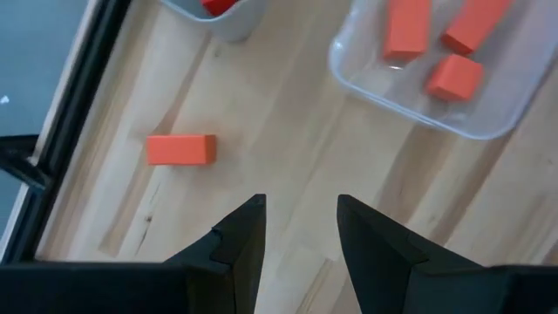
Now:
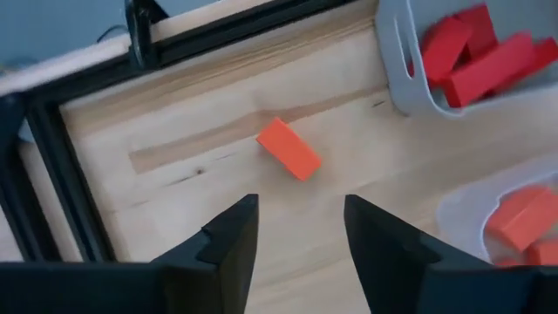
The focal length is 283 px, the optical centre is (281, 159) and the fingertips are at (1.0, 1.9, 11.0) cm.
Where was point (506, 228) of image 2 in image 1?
[391, 43]
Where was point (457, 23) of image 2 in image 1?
out of view
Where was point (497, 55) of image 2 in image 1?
out of view
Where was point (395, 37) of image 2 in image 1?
out of view
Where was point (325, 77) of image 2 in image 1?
[165, 72]
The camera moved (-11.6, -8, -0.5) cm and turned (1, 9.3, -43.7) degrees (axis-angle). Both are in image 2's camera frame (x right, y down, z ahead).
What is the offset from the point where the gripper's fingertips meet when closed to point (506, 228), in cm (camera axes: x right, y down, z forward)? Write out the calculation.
Same point in image 1: (391, 43)
Lens distortion: small
With the camera's turn undone = (391, 43) rotated by (-1, -9.3, 43.7) degrees = (388, 140)
Shift in x = 388 − 506 = -118 px
Pixels from centre = 388 − 281 = 107 px
Depth = (focal length × move right − pixels from centre × move ahead) / shift = (283 × (-11.6) − 107 × (-0.5)) / (-118) = (-3282.8 − (-53.5)) / (-118) = -3229.3 / (-118) = 27.4 cm
Right of the camera ≈ 22.2 cm
Down from the camera ≈ 6.7 cm
From the fingertips = (right, down, depth) − fingertips = (22.2, 6.7, 27.4) − (1.0, 1.9, 11.0) = (21.2, 4.8, 16.4) cm
Between the fingers? no
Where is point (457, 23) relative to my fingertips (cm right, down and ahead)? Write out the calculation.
Same point in image 1: out of view, so can't triangulate
Depth ≈ 26.0 cm
Right of the camera ≈ 16.4 cm
Down from the camera ≈ -12.7 cm
From the fingertips = (right, down, depth) − fingertips = (16.4, -12.7, 26.0) − (1.0, 1.9, 11.0) = (15.4, -14.6, 15.0) cm
Between the fingers? no
